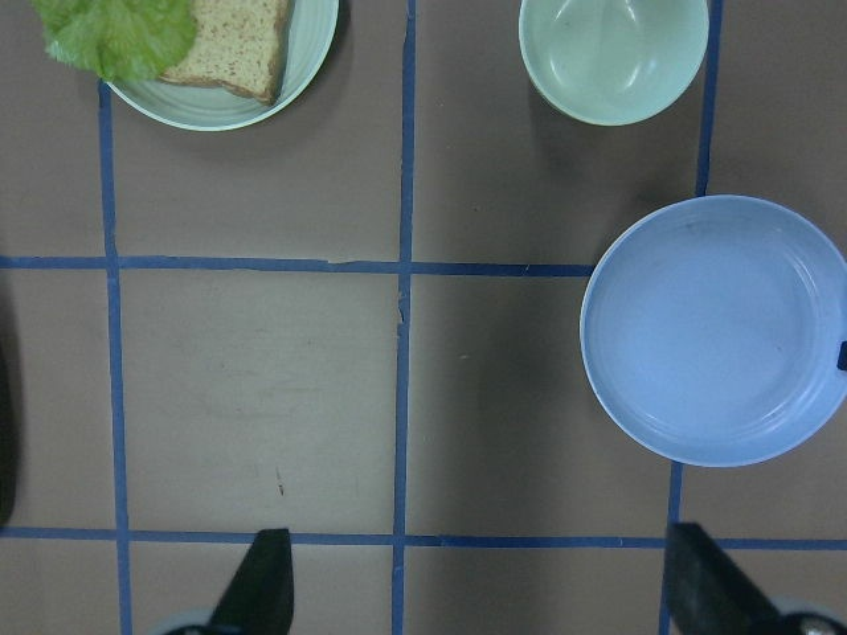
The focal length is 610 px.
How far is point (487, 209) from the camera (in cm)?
50.3
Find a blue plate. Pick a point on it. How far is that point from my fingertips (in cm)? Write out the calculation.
Where the fingertips would meet: at (474, 539), depth ≈ 16.0 cm
Blue plate: at (712, 324), depth ≈ 51.3 cm
Forward = object depth − fingertip depth = 51.3 − 16.0 = 35.3 cm
Right of the fingertips ≈ 22.6 cm
Down from the fingertips ≈ -5.1 cm
Straight-line distance = √(forward² + right² + down²) = √(35.3² + 22.6² + (-5.1)²) = 42.2 cm
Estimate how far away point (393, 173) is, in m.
0.50
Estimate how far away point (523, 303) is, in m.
0.51
